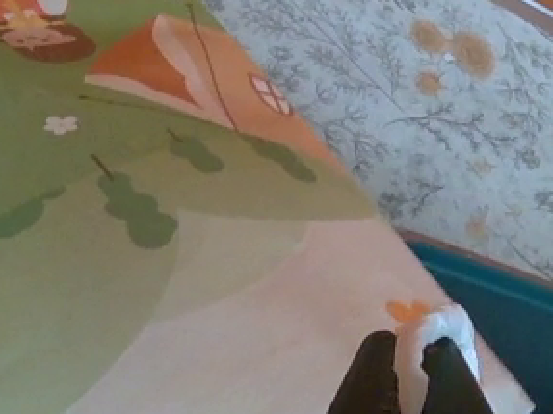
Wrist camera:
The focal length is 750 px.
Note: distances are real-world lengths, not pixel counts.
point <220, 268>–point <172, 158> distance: 2.2 inches
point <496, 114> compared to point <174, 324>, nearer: point <174, 324>
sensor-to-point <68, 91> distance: 13.3 inches
